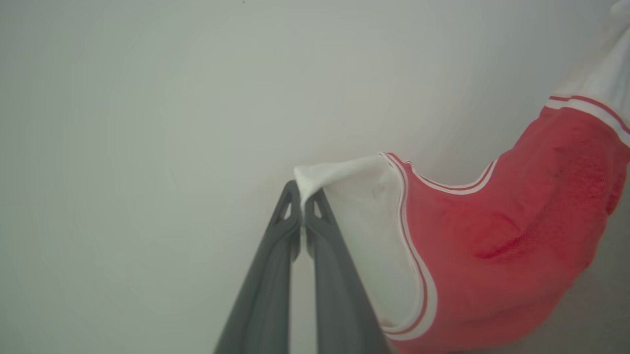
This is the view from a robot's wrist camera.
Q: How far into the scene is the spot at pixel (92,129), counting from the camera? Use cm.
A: 25.6 cm from the camera.
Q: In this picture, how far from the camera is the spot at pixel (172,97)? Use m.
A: 0.278 m or so.
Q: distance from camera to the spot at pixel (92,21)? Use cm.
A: The depth is 22.9 cm.
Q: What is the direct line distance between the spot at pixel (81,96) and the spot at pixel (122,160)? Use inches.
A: My estimate is 3.2 in.
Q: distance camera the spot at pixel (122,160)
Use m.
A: 0.287 m or so.
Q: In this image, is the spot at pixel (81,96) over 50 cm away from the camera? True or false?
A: false
